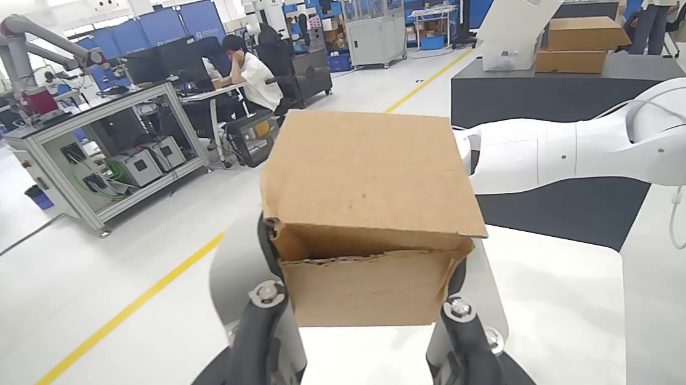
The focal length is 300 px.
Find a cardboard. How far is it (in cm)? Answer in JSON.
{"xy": [370, 208], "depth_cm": 10.0}
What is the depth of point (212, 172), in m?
3.140
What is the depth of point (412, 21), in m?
6.208
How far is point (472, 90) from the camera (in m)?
1.094
